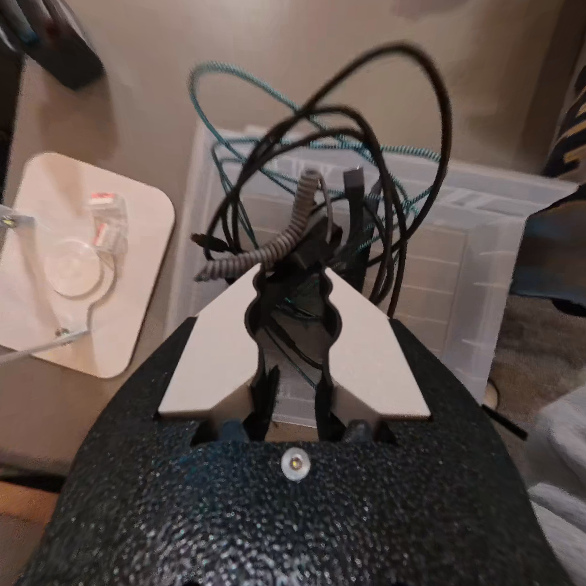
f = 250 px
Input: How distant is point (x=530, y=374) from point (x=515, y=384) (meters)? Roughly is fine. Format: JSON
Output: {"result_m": 0.07}
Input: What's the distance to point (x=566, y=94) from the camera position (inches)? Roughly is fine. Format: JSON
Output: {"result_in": 11}
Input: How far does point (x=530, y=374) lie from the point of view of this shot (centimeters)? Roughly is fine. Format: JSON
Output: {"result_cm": 102}
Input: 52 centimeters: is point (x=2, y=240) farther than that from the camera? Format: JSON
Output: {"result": false}
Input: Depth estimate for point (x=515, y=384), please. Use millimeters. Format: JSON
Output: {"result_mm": 1019}
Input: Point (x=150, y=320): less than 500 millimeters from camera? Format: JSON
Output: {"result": true}
